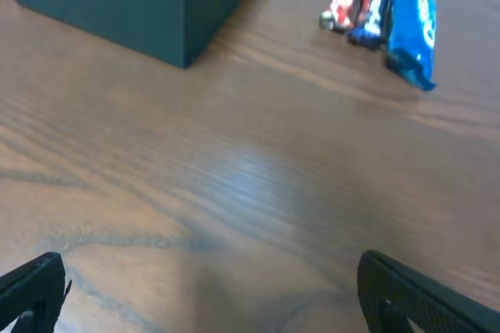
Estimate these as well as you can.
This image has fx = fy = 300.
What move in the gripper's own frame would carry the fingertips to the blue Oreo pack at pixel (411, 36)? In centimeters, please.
19.1 to the right, 6.5 up, 23.4 forward

